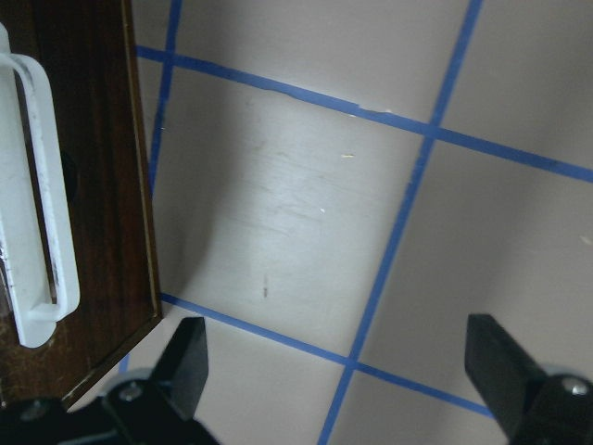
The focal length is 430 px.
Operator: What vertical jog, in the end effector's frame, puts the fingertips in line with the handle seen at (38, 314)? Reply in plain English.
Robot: It's 4.5 cm down.
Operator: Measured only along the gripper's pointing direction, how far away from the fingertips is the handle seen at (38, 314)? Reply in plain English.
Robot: Around 10.5 cm forward.
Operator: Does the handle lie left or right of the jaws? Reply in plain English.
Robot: My answer: left.
